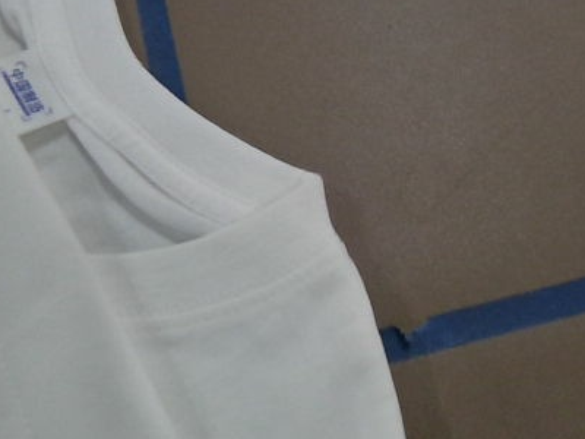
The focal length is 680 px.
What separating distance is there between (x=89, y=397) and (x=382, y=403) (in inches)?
2.99

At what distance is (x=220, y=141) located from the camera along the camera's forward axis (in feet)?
0.702

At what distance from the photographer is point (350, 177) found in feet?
0.684

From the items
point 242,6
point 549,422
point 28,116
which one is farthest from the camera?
point 242,6

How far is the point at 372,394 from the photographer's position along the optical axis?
0.174 metres

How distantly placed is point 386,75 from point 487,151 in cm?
4.3

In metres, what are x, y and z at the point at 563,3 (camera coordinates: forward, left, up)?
(0.235, -0.096, 0.077)

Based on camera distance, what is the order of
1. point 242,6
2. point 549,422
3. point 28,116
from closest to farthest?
point 549,422 → point 28,116 → point 242,6

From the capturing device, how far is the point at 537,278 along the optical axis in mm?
191

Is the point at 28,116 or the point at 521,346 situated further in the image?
the point at 28,116

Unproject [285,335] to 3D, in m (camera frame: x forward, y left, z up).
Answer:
(0.184, 0.002, -0.032)

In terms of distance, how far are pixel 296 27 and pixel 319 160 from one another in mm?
54

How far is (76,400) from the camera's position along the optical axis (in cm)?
18.0

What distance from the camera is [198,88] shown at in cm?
22.6

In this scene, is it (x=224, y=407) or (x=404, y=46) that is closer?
(x=224, y=407)

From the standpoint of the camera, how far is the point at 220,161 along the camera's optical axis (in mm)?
210

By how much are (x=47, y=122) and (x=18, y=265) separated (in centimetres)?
4.9

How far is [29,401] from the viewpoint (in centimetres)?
18.2

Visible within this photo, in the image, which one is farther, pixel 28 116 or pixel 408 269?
pixel 28 116

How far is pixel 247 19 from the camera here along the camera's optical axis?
238 mm

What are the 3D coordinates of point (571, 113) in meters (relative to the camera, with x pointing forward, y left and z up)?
(0.215, -0.091, 0.035)

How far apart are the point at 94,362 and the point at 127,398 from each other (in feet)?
0.045

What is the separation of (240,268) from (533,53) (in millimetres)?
124
